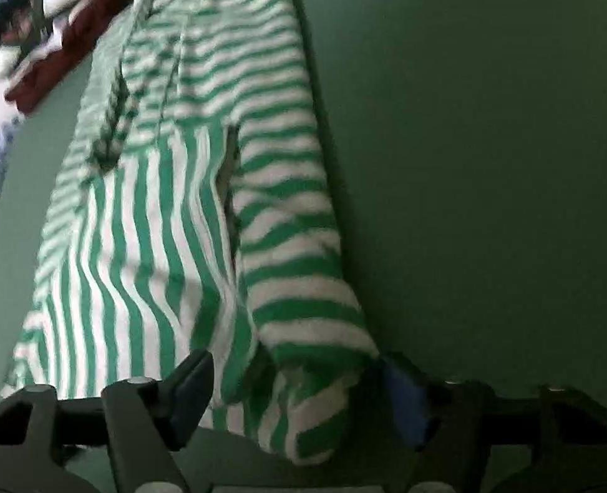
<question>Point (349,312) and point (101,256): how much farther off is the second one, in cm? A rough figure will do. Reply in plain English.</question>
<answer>by 8 centimeters</answer>
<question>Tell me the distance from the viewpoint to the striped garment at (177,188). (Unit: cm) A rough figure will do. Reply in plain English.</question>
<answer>Close to 25 centimeters.</answer>
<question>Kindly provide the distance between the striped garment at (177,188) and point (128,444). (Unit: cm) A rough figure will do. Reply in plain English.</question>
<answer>Just about 20 centimeters.</answer>
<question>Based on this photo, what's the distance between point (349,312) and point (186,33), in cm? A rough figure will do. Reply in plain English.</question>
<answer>I'd say 27 centimeters.</answer>
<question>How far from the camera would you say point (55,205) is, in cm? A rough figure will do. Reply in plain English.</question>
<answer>36 centimeters or so.</answer>
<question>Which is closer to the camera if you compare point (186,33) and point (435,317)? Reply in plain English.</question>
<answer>Point (435,317) is the nearer one.</answer>
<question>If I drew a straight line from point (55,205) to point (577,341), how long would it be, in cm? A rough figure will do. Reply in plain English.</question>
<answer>The distance is about 39 centimeters.</answer>
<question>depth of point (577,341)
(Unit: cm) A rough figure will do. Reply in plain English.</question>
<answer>14 centimeters or so.</answer>
